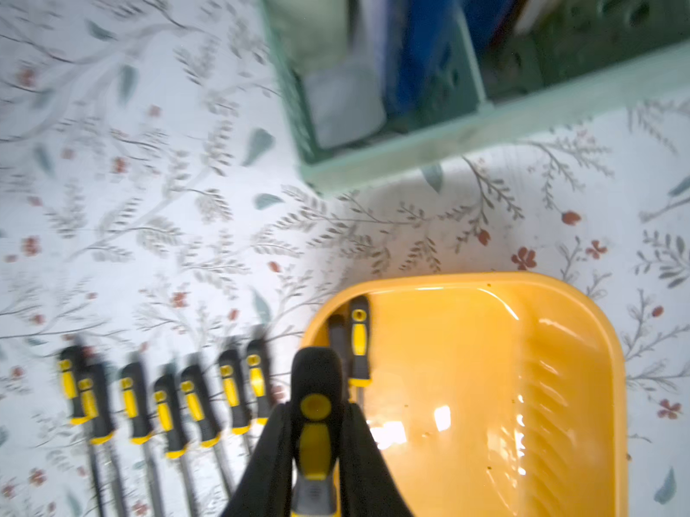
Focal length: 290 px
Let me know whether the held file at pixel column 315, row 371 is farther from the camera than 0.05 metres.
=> yes
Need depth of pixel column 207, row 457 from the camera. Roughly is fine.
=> approximately 0.24 metres
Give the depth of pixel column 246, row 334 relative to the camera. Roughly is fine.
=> approximately 0.23 metres
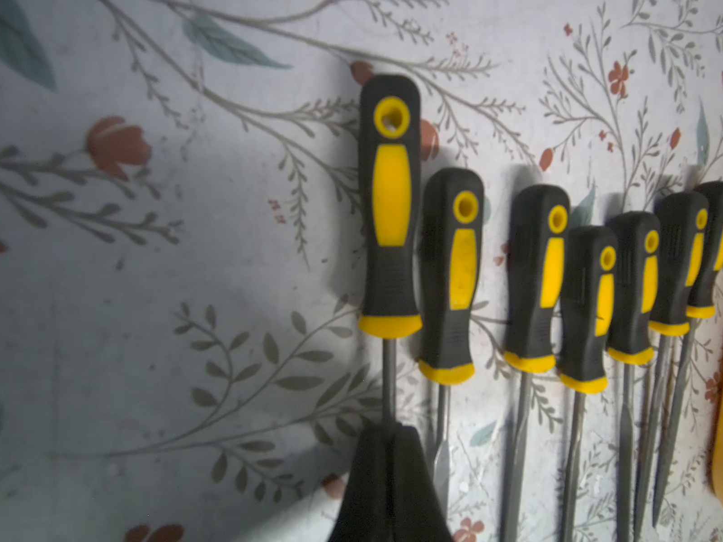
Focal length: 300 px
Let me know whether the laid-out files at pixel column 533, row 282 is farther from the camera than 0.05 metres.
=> yes
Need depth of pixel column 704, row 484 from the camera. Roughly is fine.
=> approximately 0.17 metres
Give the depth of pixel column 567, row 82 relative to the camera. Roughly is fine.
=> approximately 0.11 metres
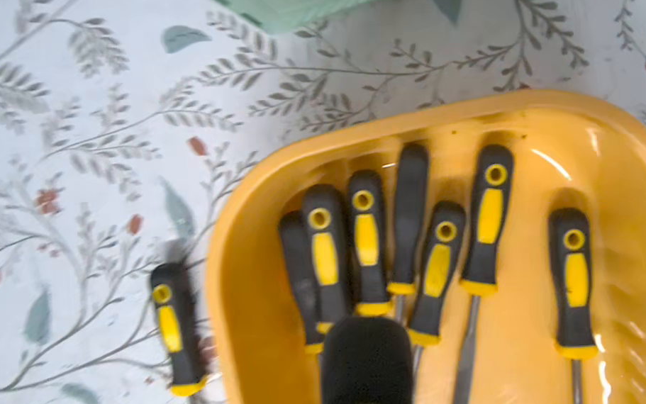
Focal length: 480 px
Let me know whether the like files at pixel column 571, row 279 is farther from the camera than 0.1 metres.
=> yes
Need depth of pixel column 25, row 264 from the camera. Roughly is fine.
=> approximately 0.27 metres
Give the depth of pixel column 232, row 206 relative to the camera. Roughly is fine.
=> approximately 0.17 metres
